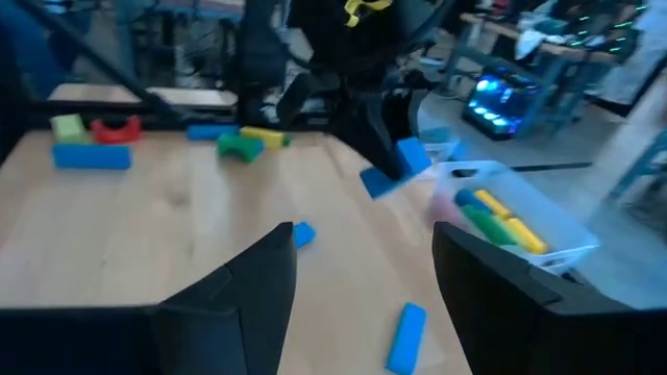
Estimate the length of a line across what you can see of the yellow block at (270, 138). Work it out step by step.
True size ≈ 8.9 cm
Edges: (241, 134), (290, 142)
Size in the image = √((290 − 241)² + (142 − 134)²) = 50 px
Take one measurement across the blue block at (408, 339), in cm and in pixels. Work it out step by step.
True size ≈ 2.7 cm
Edges: (395, 336), (420, 343)
Size in the image = √((420 − 395)² + (343 − 336)²) = 26 px
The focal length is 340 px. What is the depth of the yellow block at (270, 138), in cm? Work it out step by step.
Depth = focal length × true size / size in the image = 340 × 8.9 / 50 = 60.5 cm
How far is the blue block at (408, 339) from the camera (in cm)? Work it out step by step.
Depth = focal length × true size / size in the image = 340 × 2.7 / 26 = 35.3 cm
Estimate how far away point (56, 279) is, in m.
0.336
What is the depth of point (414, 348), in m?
0.337
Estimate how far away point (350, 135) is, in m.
0.303
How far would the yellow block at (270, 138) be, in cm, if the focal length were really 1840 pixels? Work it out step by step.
Depth = focal length × true size / size in the image = 1840 × 8.9 / 50 = 327.5 cm
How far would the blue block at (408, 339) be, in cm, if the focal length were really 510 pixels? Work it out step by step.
Depth = focal length × true size / size in the image = 510 × 2.7 / 26 = 53.0 cm
